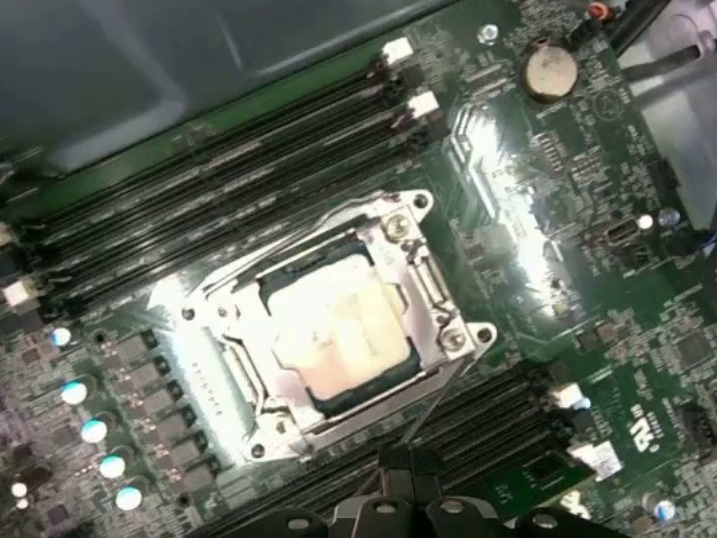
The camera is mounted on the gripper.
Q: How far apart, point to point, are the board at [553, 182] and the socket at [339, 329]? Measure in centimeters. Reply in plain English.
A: In the real scene, the board at [553, 182] and the socket at [339, 329] are separated by 10.1 cm, point to point.
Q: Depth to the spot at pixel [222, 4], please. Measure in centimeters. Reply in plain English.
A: Along the camera's viewing axis, the spot at pixel [222, 4] is 13.9 cm out.
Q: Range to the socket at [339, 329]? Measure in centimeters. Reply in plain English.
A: From where the picture was taken, the socket at [339, 329] is about 19.1 cm away.
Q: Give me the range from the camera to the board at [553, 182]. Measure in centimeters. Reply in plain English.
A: The camera depth at the board at [553, 182] is 20.4 cm.
